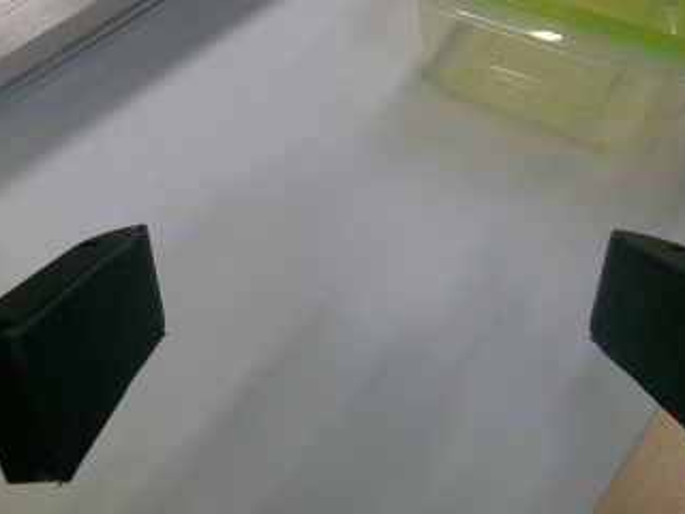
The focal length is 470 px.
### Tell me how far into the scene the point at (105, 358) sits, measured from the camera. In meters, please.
The depth is 0.077 meters.

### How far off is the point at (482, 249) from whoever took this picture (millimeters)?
Somewhere near 146 millimeters.

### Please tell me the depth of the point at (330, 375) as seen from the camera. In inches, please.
Roughly 5.1 inches.

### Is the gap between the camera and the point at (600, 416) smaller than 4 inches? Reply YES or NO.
NO.

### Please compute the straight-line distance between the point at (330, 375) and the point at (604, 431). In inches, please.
Around 2.9 inches.

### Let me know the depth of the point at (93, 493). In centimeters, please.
Roughly 11.9 centimeters.

